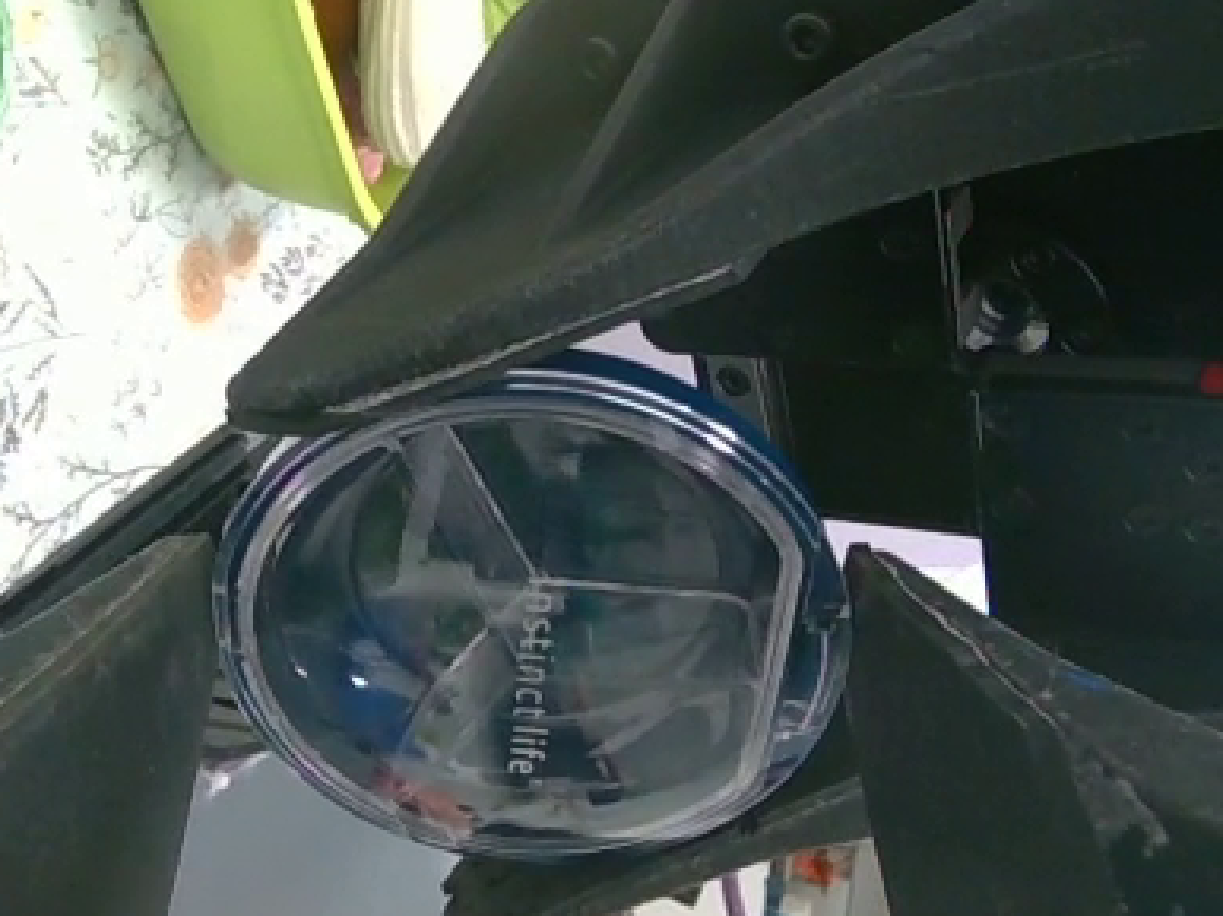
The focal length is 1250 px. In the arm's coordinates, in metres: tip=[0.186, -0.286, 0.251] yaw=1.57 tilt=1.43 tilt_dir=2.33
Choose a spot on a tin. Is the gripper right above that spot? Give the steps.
Tin: at (521, 651)
Where the gripper would land: (530, 573)
Gap right in the image ≈ -0.004 m
Gap up in the image ≈ -0.009 m
Image right, in the arm's axes = (cos(yaw), sin(yaw)) = (cos(1.57), sin(1.57)) = (0.001, 1.000)
Image up, in the arm's axes = (-sin(yaw), cos(yaw)) = (-1.000, 0.001)
Move = gap right * image right + gap up * image up = -0.004 * (0.001, 1.000) + (-0.009) * (-1.000, 0.001) = (0.009, -0.004) m
Goal = tip + move = (0.186, -0.286) + (0.009, -0.004) = (0.195, -0.290) m
Distance to move = sqrt(0.009^2 + (-0.004)^2) = 0.010 m
Lined up (within 0.02 m)? 0.010 < 0.02, so yes
